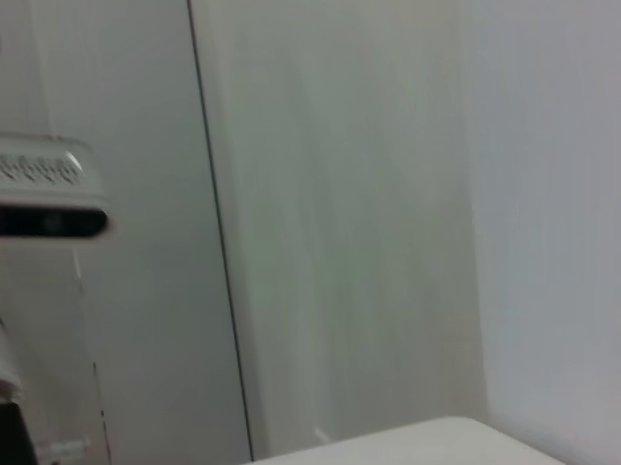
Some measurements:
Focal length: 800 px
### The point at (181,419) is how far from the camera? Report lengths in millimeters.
1808

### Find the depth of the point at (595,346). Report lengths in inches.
27.4

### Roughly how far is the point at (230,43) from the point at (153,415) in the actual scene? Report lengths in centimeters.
83.8

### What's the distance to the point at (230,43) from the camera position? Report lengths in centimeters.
151.2

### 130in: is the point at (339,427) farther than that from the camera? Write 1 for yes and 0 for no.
0

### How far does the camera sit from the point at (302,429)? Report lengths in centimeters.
152.8

